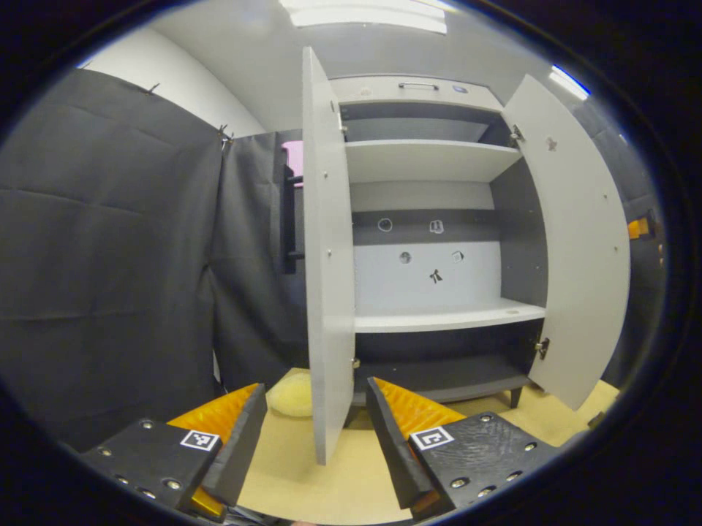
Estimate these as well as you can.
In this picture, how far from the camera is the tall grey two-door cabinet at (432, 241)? ~735 mm
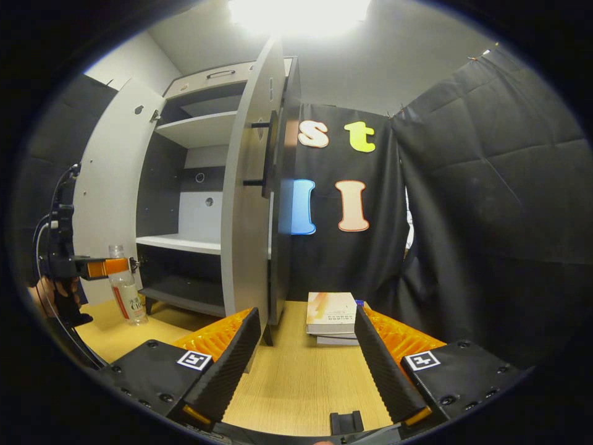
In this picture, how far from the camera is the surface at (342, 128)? ~1036 mm
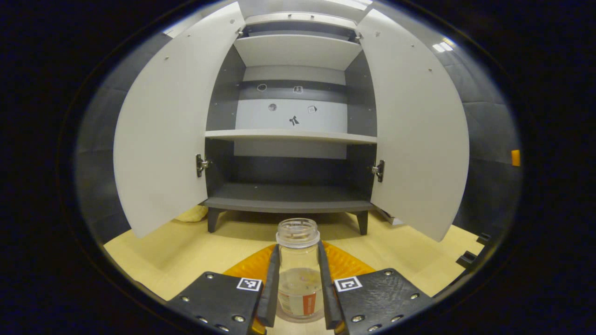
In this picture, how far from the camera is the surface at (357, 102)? ~512 mm
